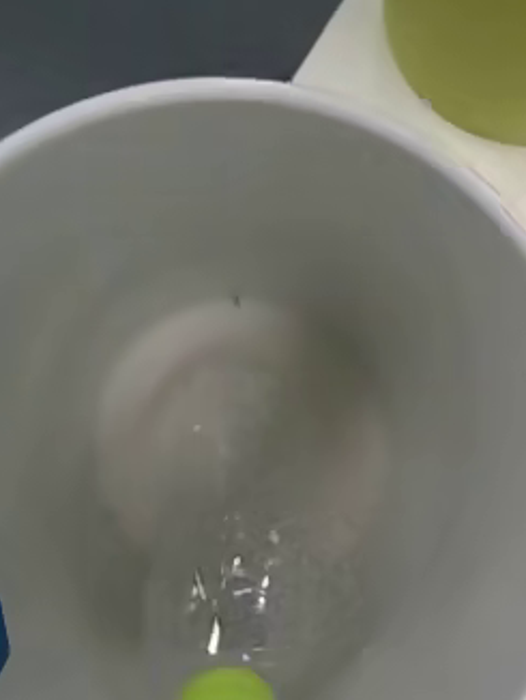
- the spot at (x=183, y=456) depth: 44.9 centimeters.
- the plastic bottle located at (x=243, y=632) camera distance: 43.2 centimeters.
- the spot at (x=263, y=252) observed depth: 37.5 centimeters.
